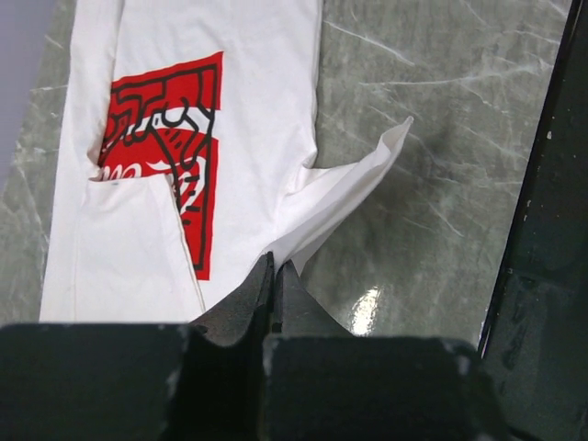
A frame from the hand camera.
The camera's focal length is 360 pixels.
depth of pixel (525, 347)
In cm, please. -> Pixel (525, 347) sits about 25.4cm away.
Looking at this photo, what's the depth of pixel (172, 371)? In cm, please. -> About 3.4cm.
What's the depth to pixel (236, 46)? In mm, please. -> Estimated at 400mm.
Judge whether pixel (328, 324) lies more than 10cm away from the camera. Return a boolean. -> False
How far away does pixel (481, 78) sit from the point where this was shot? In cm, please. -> 28.8cm or so.
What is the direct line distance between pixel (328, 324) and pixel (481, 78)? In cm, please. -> ~28.9cm
